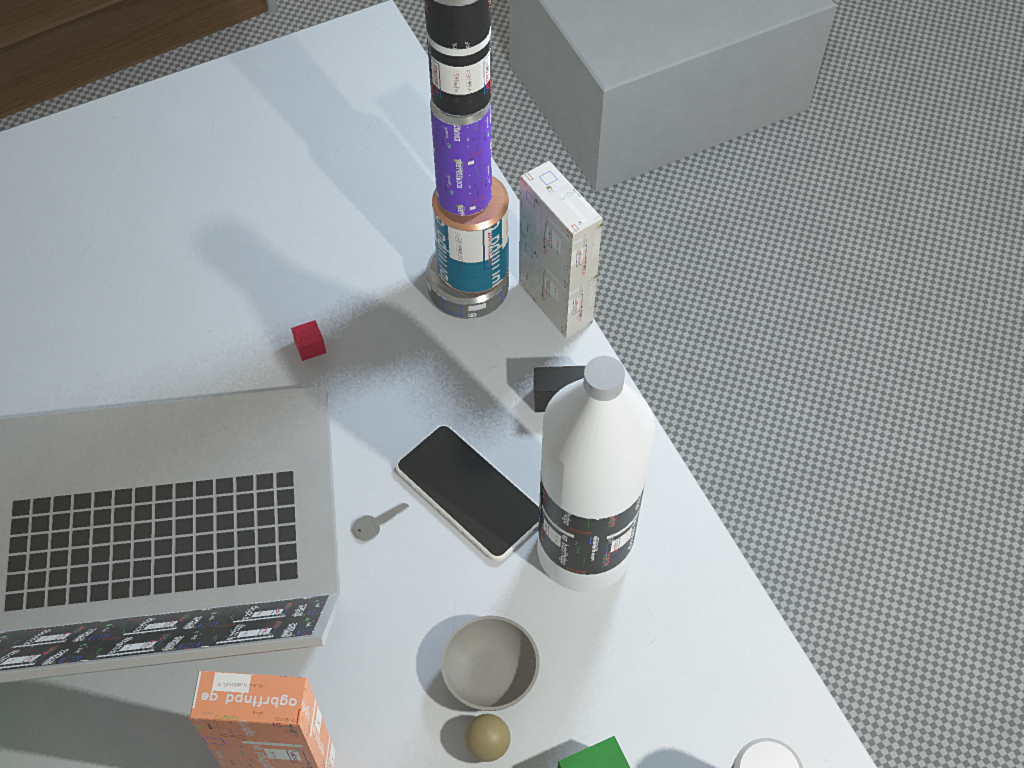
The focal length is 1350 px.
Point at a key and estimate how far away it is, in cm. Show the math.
Pixel: (374, 524)
Endpoints: (355, 533), (407, 507)
Span in pixels = √((407 - 355)² + (533 - 507)²) = 58 px
Real span ≈ 5.5 cm
Depth = focal length · real span / span in pixels = 1350 · 5.5 / 58 = 128.0 cm
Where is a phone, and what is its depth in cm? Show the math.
Pixel: (470, 492)
Endpoints: (418, 443), (523, 540)
Span in pixels = √((523 - 418)² + (540 - 443)²) = 143 px
Real span ≈ 14.3 cm
Depth = focal length · real span / span in pixels = 1350 · 14.3 / 143 = 135.0 cm
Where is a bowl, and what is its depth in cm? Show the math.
Pixel: (490, 663)
Endpoints: (441, 663), (539, 663)
Span in pixels = 539 - 441 = 98 px
Real span ≈ 8.6 cm
Depth = focal length · real span / span in pixels = 1350 · 8.6 / 98 = 118.5 cm
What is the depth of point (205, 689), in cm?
99.0
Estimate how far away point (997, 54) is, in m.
2.547
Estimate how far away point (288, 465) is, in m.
1.288
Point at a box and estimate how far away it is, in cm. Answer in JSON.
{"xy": [260, 721], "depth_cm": 97.7}
